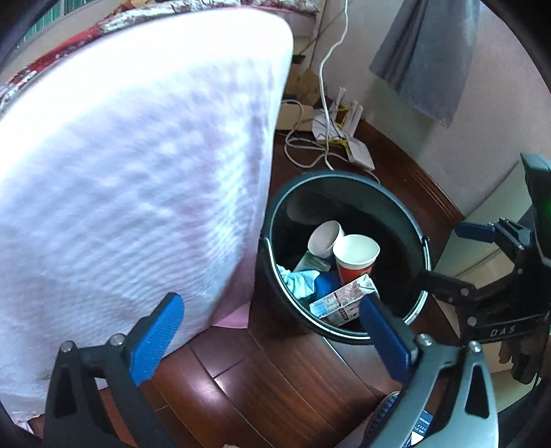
**Question:** Give the 3D distance separating the spot at [370, 299] and the bin @ [348, 179]. No need to be exact.
**Answer:** 9 inches

**Question:** Depth of the white cloth @ [131, 165] from the viewer? No need to be exact.
**Answer:** 3 inches

**Question:** From the camera's point of view, how much farther is the floor @ [262, 383] than the crumpled light-blue rag @ [298, 279]? No need to be exact.
**Answer:** 2 inches

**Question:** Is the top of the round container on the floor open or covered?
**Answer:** Its top is open, with no lid on it.

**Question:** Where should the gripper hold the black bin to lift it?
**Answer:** By its rim

**Question:** What's the range from the camera to the red cup @ [355, 258]? No need to be exact.
**Answer:** 12 inches

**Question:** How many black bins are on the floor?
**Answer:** There is one black bin on the floor.

